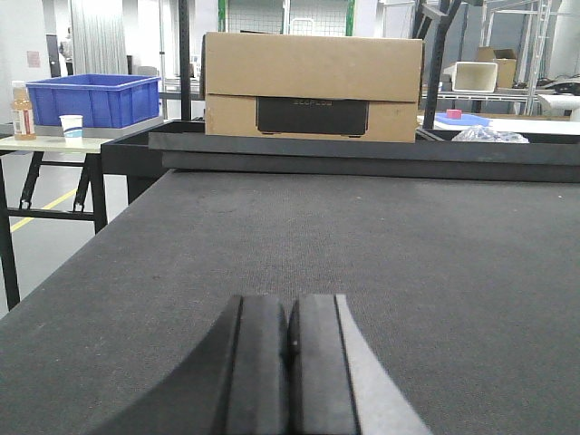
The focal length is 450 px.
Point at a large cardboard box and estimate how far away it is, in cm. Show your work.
Location: (314, 86)
Edge pixels: (204, 83), (418, 91)
Span in pixels = √((418 - 204)² + (91 - 83)²) = 214 px
Actual span ≈ 44.9 cm
Distance from the camera = focal length · actual span / span in pixels = 450 · 44.9 / 214 = 94.4 cm
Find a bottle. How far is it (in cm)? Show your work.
Location: (24, 111)
Edge pixels: (18, 81), (25, 139)
Span in pixels = √((25 - 18)² + (139 - 81)²) = 58 px
Actual span ≈ 18.8 cm
Distance from the camera = focal length · actual span / span in pixels = 450 · 18.8 / 58 = 145.9 cm
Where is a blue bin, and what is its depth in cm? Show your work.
Location: (93, 100)
Edge pixels: (32, 101), (159, 101)
Span in pixels = 159 - 32 = 127 px
Actual span ≈ 44.2 cm
Distance from the camera = focal length · actual span / span in pixels = 450 · 44.2 / 127 = 156.6 cm
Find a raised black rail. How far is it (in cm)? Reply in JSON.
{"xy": [362, 154], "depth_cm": 93.9}
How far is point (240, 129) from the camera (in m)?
0.950
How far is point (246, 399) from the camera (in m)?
0.075
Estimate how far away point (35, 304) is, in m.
0.446
